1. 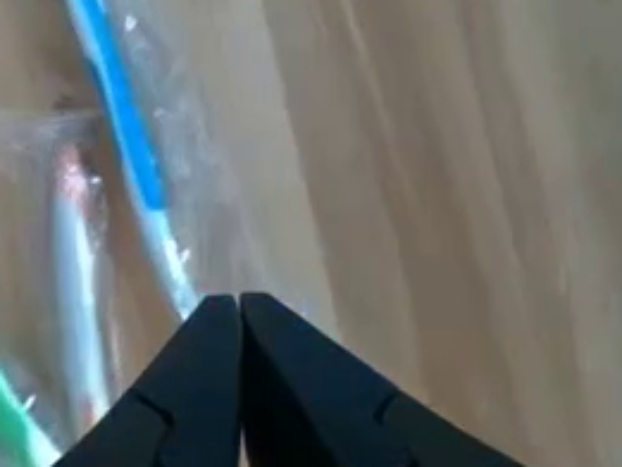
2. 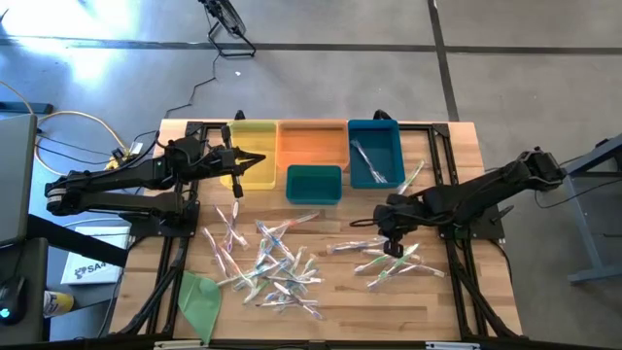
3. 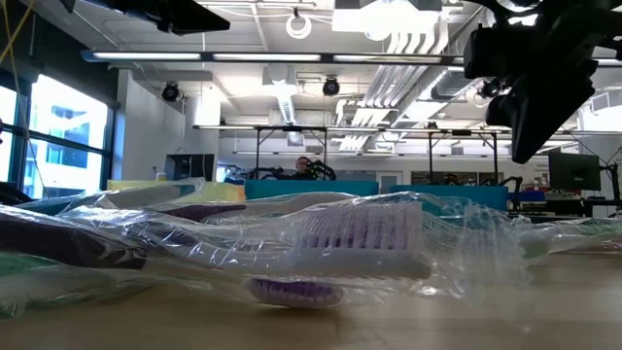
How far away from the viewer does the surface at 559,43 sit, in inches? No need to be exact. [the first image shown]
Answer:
7
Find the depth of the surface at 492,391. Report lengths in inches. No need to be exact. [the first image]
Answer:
7
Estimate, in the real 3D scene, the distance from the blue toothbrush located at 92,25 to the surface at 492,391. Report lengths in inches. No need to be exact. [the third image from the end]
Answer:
5
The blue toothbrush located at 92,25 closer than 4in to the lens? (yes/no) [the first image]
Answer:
No
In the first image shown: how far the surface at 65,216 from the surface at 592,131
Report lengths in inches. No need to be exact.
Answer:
5
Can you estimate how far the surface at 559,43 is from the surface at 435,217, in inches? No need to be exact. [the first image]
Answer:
2
